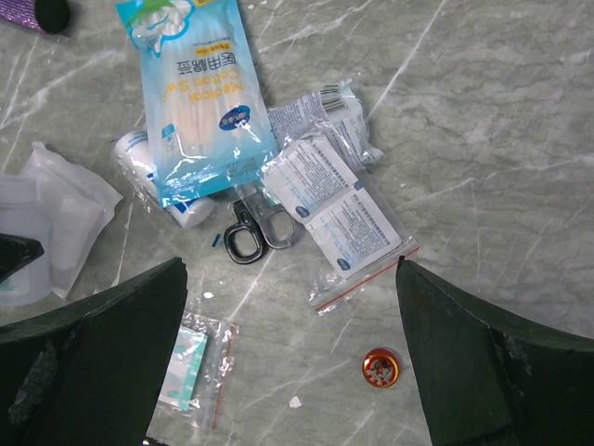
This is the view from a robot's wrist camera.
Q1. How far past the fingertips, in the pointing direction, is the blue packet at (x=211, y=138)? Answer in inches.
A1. I'd say 5.1 inches.

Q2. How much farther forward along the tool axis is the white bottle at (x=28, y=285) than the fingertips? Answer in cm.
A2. 7.1 centimeters.

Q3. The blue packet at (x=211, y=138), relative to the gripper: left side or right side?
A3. I'd say left.

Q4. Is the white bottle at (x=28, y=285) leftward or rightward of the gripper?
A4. I'd say left.

